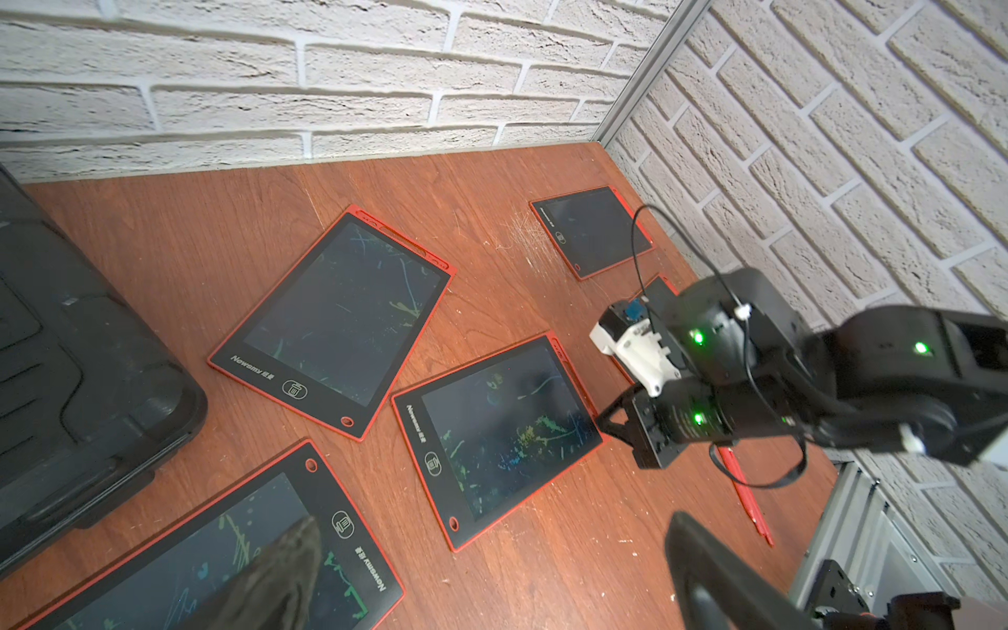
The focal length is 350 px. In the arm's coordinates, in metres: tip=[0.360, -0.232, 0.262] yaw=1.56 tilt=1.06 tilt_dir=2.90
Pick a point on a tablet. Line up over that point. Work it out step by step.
Tablet: at (320, 346)
Where the gripper would land: (386, 542)
Offset right in the image ≈ -0.087 m
Offset up in the image ≈ 0.151 m
Image right, in the arm's axes = (cos(yaw), sin(yaw)) = (cos(1.56), sin(1.56)) = (0.011, 1.000)
Image up, in the arm's axes = (-sin(yaw), cos(yaw)) = (-1.000, 0.011)
Move = offset right × image right + offset up × image up = -0.087 × (0.011, 1.000) + 0.151 × (-1.000, 0.011) = (-0.152, -0.085) m
Goal = tip + move = (0.360, -0.232) + (-0.152, -0.085) = (0.208, -0.317) m
Distance to move = √((-0.152)² + (-0.085)²) = 0.174 m
Lined up before moving (within 0.02 m)? 0.174 ≥ 0.02, so no
